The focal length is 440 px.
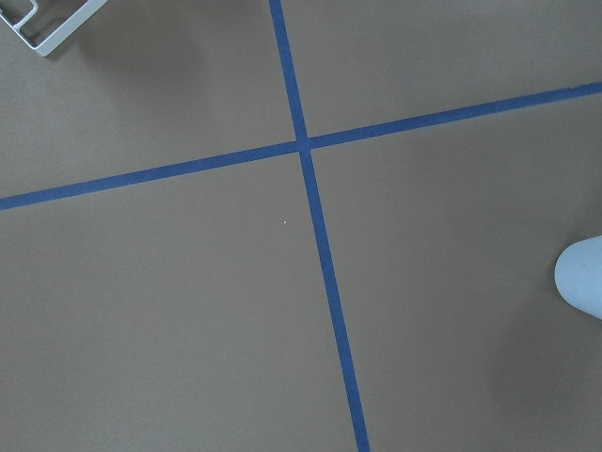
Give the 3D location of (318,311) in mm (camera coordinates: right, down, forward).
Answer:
(14, 69, 365)

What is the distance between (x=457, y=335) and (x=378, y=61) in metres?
0.240

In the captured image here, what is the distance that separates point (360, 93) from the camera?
1.221ft

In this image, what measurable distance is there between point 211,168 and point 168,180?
0.122 ft

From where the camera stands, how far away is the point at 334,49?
14.73 inches

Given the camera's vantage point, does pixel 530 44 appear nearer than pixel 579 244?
No

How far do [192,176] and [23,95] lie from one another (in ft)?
0.534

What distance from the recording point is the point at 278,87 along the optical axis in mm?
373

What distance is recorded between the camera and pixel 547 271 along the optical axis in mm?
364

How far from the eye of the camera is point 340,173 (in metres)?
0.370

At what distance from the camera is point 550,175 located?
0.367 m

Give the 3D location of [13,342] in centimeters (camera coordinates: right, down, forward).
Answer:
(-24.2, 9.6, 36.6)

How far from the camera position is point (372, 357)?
14.28 inches

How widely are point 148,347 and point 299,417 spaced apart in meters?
0.138

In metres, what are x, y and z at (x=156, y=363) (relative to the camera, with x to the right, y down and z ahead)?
(-0.121, 0.113, 0.364)

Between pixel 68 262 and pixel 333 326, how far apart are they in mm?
230

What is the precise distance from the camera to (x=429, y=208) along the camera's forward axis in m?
0.367

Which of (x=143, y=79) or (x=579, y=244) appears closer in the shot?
(x=579, y=244)

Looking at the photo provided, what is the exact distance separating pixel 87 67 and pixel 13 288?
199 millimetres

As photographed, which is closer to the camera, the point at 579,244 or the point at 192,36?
the point at 579,244

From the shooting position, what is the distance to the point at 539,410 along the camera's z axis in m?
0.359
